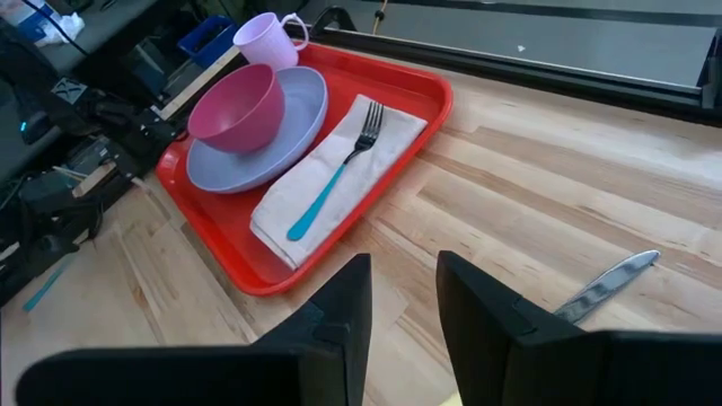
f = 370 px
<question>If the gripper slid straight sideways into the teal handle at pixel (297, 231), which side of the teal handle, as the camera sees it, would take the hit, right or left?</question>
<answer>right</answer>
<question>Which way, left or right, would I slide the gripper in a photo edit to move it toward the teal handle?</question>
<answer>left</answer>
